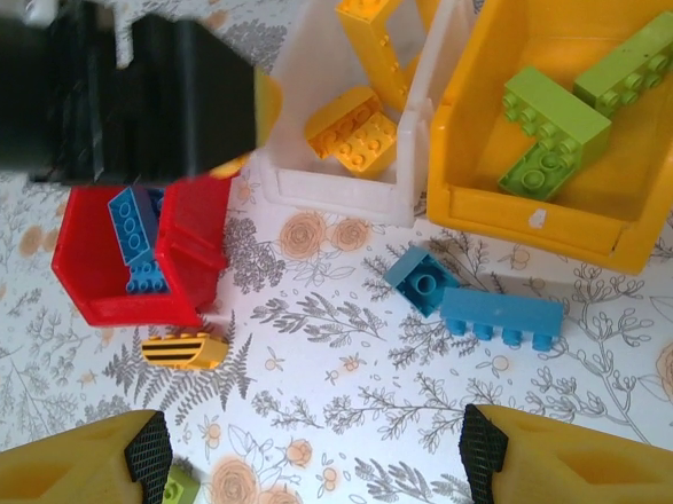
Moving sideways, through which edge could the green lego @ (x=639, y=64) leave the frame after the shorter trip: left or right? right
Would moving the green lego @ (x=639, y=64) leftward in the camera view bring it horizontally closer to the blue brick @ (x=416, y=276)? yes
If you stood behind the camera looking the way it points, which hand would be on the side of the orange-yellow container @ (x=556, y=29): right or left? right
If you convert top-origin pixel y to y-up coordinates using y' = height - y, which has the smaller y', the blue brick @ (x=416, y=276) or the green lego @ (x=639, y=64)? the blue brick
